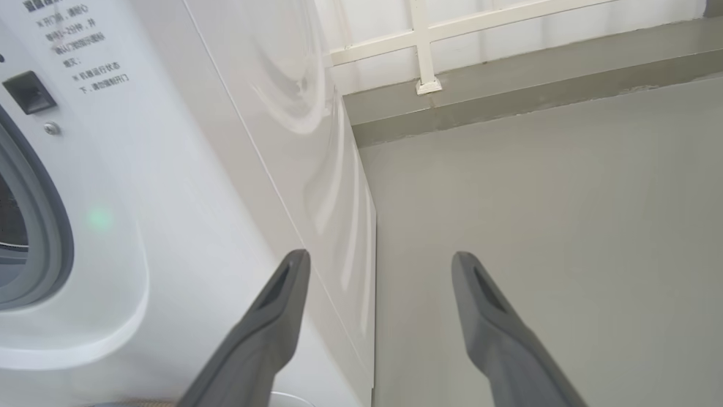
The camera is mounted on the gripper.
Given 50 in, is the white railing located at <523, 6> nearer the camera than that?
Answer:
Yes
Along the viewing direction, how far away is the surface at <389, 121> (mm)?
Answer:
About 954 mm
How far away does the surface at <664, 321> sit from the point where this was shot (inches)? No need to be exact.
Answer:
About 17 in
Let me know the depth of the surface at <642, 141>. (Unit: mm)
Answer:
About 715 mm
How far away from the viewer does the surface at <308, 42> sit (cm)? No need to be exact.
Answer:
About 44 cm
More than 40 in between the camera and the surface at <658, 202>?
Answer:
No
